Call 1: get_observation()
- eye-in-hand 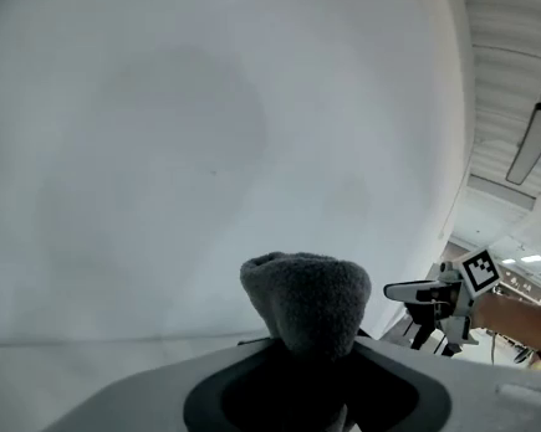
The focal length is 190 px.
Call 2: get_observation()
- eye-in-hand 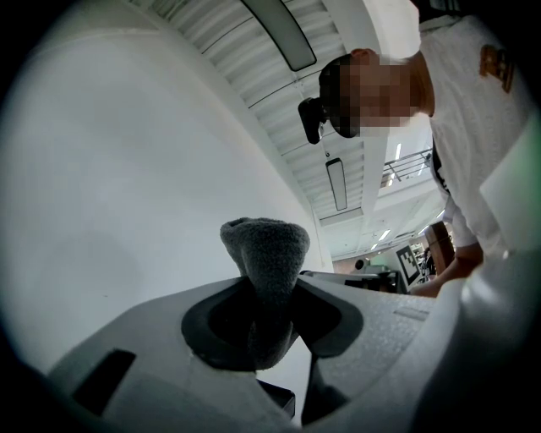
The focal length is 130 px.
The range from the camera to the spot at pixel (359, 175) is 180.6 centimeters.
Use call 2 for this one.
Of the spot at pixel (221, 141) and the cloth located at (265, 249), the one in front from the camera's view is the cloth located at (265, 249).
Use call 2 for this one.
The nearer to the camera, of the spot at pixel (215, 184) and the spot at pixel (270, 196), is the spot at pixel (215, 184).
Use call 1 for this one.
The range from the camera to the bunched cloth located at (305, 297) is 7.9 centimeters.
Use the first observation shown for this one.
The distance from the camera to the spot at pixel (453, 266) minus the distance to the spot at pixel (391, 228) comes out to -36.7 centimeters.
